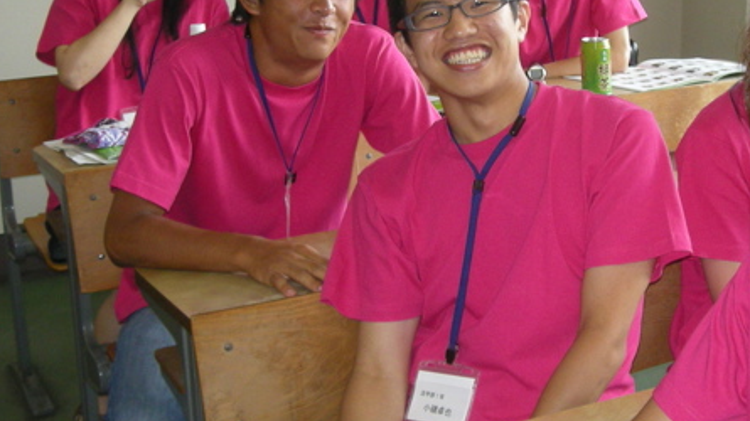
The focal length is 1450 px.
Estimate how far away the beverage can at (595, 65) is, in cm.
328.0
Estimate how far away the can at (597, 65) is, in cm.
328.0
